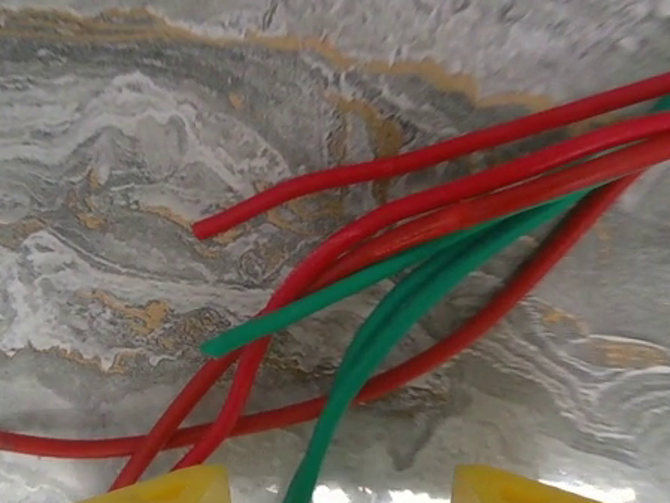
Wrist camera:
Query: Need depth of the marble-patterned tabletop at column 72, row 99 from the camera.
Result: 9.7 cm
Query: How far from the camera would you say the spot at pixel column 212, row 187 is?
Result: 9.7 cm
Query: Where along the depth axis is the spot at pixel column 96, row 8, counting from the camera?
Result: 9.4 cm
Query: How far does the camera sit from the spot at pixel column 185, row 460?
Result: 10.1 cm
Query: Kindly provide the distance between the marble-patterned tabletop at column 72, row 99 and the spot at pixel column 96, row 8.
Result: 1.5 cm
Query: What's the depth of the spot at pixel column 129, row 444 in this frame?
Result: 10.3 cm
